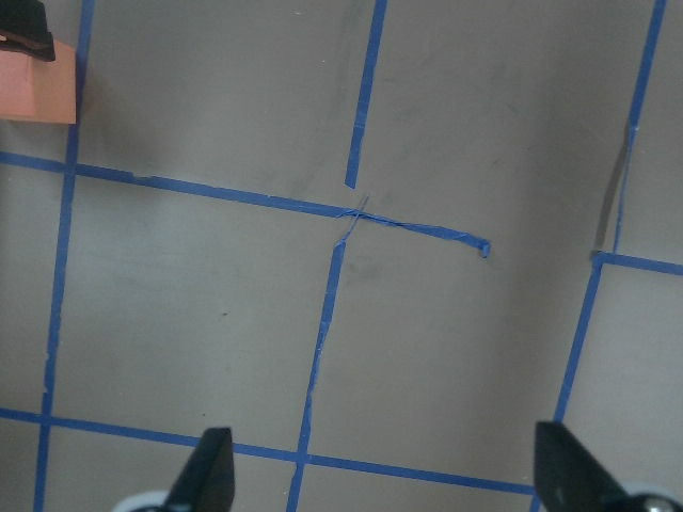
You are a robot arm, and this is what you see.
measured depth of the orange block	37.1 centimetres
required lateral move for the orange block	left
